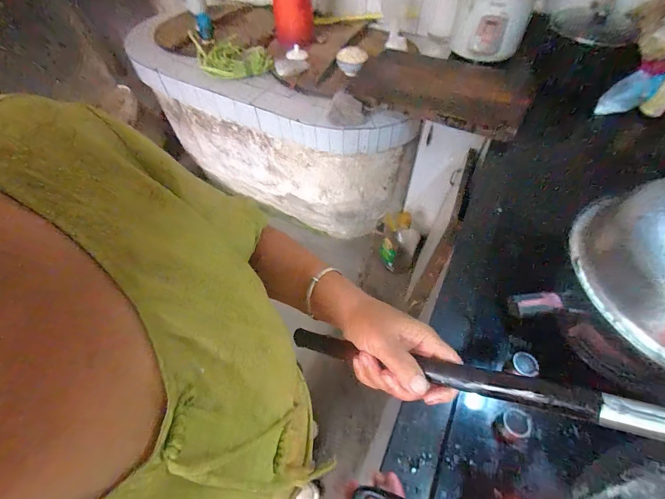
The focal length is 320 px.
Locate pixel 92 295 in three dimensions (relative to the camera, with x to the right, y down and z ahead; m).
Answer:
(-0.132, 0.025, 0.176)

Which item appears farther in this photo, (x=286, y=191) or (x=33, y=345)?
(x=286, y=191)

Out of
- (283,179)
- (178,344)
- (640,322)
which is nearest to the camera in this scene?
(178,344)

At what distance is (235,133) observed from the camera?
141.2 centimetres

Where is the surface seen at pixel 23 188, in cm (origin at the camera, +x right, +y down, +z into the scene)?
(-15.9, -3.2, 16.4)

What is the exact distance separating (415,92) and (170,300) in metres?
1.056

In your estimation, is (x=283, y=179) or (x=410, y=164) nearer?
(x=410, y=164)

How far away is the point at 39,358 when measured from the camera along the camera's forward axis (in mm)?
159

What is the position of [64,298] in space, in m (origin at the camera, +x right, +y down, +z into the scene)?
(-0.142, 0.026, 0.168)

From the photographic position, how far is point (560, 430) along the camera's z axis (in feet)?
1.492

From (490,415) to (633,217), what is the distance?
34.1cm

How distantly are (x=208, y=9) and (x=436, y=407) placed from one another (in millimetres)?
2255

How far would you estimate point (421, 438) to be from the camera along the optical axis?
495mm

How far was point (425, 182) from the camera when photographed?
1.283 m

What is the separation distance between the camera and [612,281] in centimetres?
43.2

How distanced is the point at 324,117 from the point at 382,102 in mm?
203

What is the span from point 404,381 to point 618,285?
0.365 meters

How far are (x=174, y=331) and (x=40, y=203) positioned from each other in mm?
99

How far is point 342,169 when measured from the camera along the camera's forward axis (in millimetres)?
1270

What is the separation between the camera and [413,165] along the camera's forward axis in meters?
1.247

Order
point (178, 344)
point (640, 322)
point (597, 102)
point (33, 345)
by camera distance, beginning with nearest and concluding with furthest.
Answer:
point (33, 345) → point (178, 344) → point (640, 322) → point (597, 102)

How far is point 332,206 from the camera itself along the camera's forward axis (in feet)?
4.932

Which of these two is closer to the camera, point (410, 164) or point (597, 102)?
point (597, 102)
